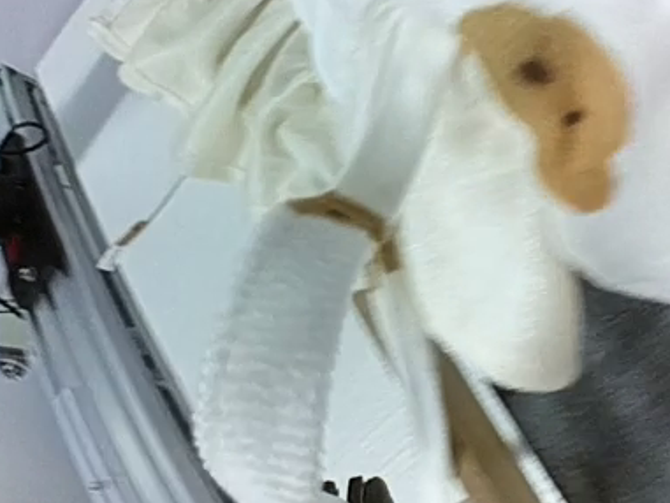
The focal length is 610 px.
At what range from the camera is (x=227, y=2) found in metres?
0.281

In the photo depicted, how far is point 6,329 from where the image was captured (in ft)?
1.677

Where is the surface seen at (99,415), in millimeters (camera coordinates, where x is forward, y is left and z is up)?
(419, 175, -125)

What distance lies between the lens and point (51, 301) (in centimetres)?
47.8

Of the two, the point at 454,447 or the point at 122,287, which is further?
the point at 122,287

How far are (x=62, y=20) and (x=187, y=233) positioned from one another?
0.372 metres

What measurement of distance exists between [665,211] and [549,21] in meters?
0.034

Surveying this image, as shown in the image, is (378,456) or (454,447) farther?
(378,456)

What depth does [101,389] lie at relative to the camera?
425 mm

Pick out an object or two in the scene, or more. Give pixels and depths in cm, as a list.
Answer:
- wooden rail (489, 463): 19.1 cm

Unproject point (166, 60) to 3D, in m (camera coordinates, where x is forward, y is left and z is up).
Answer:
(0.287, 0.086, 0.095)

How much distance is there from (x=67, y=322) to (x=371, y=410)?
28.0cm

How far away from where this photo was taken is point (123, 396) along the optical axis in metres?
0.412

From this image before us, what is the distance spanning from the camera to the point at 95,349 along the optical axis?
0.438 meters

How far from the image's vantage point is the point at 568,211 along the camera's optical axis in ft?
0.301

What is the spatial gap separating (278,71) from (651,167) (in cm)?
19.5

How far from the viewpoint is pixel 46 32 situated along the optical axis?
1.991 ft
